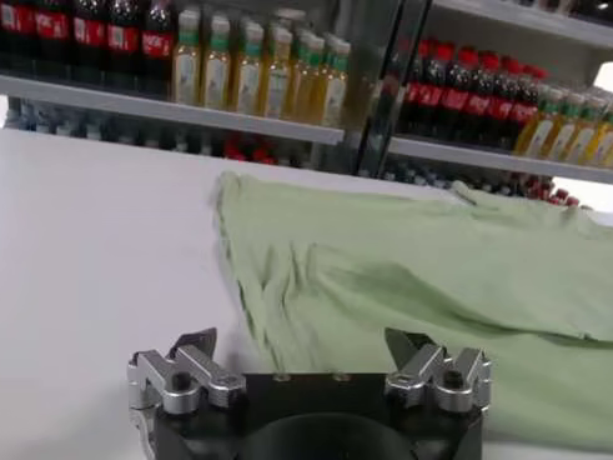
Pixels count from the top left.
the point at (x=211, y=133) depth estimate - 115cm.
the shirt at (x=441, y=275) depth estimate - 37cm.
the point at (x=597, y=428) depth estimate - 25cm.
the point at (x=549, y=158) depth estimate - 124cm.
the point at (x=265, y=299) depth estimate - 29cm.
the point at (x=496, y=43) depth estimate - 138cm.
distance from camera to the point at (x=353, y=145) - 102cm.
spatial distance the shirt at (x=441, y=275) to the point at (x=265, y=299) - 17cm.
